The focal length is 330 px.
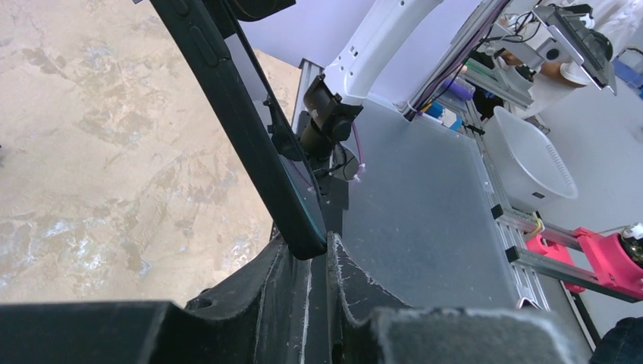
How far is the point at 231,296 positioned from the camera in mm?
77

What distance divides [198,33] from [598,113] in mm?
3029

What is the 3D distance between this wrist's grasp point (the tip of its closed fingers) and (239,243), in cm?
32.5

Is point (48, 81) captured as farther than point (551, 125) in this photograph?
No

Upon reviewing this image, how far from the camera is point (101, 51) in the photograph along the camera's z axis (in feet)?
1.76

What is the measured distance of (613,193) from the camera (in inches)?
78.90

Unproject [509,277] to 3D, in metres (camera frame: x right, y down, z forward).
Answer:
(0.372, 0.187, 0.656)

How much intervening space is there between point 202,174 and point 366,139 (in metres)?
0.37

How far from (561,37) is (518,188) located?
54.9cm

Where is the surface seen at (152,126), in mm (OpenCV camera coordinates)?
(-267, -90, 497)

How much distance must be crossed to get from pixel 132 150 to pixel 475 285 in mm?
612

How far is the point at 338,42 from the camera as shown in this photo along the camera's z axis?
2.498 ft

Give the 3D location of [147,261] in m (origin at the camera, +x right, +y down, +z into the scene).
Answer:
(-0.211, 0.090, 0.382)

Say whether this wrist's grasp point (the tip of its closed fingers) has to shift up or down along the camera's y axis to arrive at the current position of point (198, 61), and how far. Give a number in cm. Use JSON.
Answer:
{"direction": "up", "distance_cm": 6.3}

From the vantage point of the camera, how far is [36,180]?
37.8 cm

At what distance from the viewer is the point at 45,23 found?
1.710 feet

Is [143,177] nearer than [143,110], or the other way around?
[143,177]

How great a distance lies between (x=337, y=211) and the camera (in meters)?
0.55

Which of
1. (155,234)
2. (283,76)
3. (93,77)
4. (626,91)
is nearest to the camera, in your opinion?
(155,234)

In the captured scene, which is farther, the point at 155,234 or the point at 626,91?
the point at 626,91

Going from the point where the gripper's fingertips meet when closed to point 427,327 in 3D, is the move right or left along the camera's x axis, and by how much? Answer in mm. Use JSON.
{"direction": "right", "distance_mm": 18}

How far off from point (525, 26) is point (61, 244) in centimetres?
91.0

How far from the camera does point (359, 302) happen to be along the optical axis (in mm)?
74

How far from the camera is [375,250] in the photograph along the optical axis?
540mm

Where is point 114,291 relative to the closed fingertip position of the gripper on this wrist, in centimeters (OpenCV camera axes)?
(-22.2, 9.1, 20.1)

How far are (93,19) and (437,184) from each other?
747mm

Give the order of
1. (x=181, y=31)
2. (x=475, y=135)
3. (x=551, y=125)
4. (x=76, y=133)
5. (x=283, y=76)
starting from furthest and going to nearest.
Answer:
(x=551, y=125)
(x=475, y=135)
(x=283, y=76)
(x=76, y=133)
(x=181, y=31)
